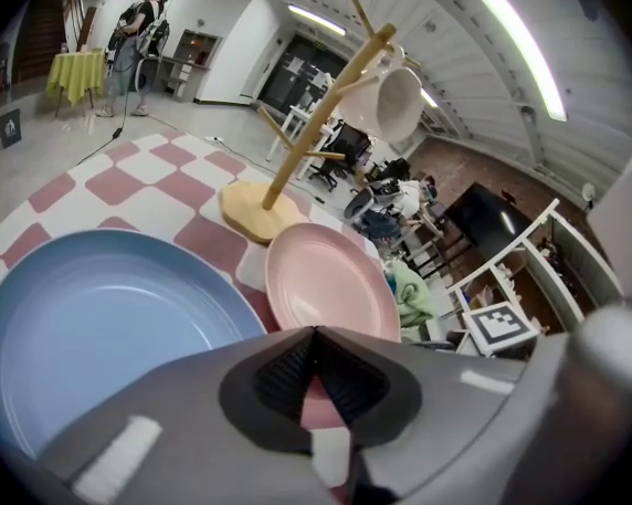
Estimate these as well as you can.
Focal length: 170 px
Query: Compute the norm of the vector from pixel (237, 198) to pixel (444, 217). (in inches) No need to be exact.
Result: 120 in
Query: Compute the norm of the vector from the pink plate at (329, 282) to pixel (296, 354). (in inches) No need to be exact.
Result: 8 in
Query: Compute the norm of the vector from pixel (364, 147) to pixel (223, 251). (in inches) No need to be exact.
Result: 120 in
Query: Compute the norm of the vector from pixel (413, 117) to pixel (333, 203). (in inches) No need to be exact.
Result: 88 in
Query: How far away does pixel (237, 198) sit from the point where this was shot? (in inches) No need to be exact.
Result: 10 in
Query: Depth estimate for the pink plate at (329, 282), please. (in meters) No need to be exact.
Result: 0.28 m
